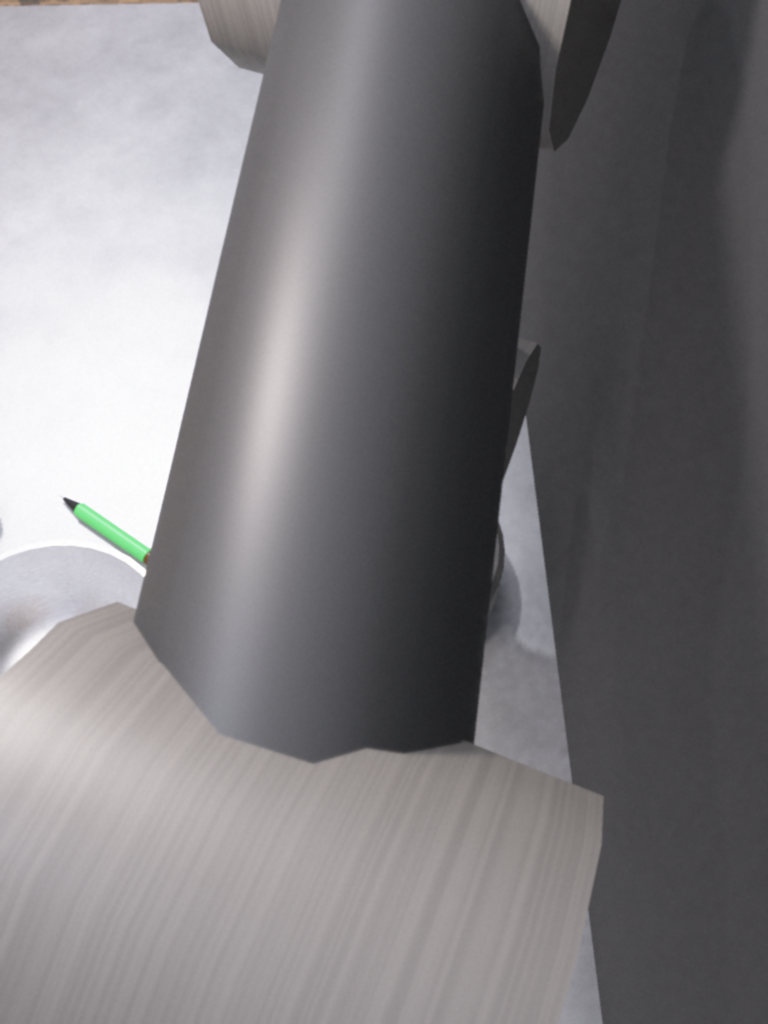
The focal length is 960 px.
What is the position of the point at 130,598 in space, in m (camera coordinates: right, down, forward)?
(-0.151, 0.052, 0.574)

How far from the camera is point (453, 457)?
0.202m

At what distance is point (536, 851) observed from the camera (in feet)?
0.538

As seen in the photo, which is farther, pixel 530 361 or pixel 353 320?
pixel 530 361

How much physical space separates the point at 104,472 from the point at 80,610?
109 millimetres

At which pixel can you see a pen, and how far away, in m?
(108,529), 0.619 m

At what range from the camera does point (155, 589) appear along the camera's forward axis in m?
0.198

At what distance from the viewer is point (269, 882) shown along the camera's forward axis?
155 millimetres

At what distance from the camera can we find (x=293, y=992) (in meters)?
0.146

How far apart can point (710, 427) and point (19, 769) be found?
234 mm

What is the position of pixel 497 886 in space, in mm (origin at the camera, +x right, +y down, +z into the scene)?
(19, 61, 157)

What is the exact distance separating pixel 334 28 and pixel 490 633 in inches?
16.31

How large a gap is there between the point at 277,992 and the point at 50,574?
1.541 feet

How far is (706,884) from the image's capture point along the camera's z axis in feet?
1.064

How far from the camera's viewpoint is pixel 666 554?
0.360 meters

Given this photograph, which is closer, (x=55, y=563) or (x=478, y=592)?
(x=478, y=592)

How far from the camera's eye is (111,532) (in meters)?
0.618

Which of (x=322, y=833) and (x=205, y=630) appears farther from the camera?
(x=205, y=630)
